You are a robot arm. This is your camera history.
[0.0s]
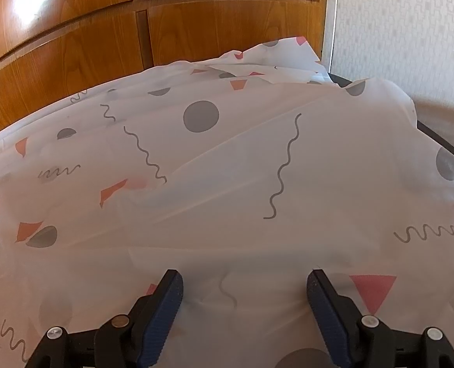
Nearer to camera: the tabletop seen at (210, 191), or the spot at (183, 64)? The tabletop seen at (210, 191).
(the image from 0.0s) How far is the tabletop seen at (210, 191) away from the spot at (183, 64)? 318 mm.
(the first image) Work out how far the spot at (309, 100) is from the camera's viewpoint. 183 mm.
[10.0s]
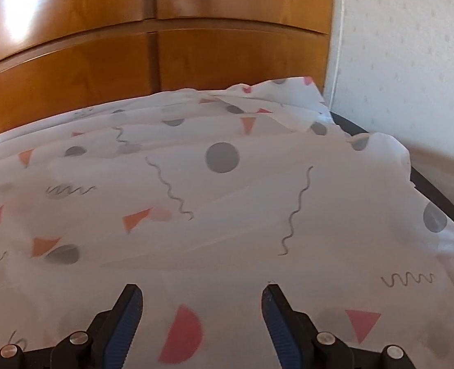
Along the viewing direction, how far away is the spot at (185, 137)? 300 mm.
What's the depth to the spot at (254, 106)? 396 mm.
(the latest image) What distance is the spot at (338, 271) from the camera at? 167 mm.
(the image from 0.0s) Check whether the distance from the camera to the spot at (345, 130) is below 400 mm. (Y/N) Y.
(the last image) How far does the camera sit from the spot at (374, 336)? 122 mm.
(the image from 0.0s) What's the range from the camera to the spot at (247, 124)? 185 mm.
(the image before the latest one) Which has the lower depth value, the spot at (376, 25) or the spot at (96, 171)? The spot at (96, 171).
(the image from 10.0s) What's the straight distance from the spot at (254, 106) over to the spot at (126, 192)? 258 mm.
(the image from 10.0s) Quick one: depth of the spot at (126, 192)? 227 mm.
